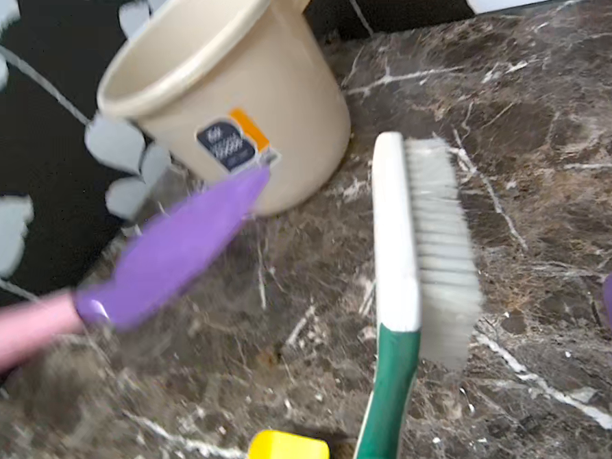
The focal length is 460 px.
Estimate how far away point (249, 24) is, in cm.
35.1
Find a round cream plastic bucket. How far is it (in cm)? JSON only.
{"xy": [222, 79], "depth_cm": 36.9}
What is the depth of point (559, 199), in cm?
34.4
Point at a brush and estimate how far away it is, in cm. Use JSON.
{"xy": [419, 330], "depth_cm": 12.0}
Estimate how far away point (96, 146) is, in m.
0.70
